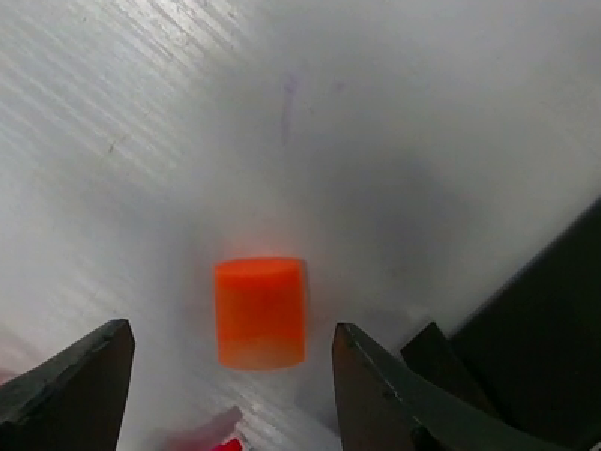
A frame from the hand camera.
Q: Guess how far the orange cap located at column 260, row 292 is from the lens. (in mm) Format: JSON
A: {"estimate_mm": 171}
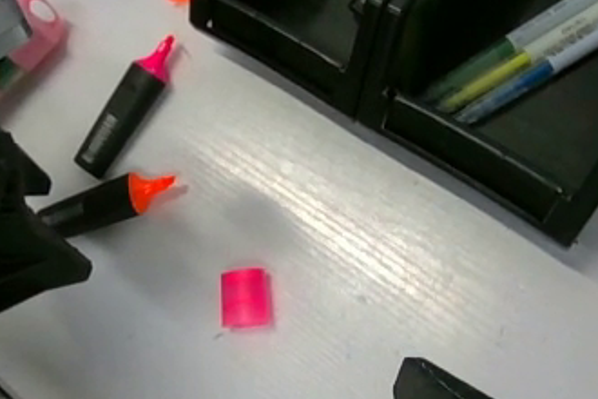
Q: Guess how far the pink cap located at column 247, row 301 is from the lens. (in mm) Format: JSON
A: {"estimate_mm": 389}
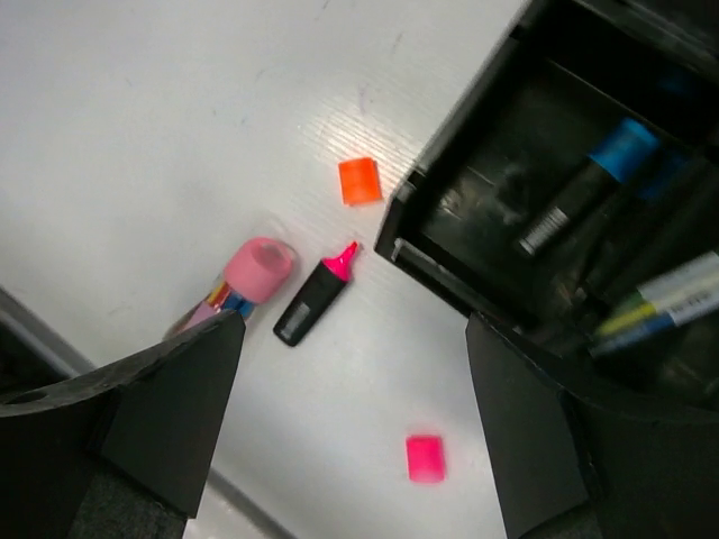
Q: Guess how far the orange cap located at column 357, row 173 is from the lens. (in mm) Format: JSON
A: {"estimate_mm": 326}
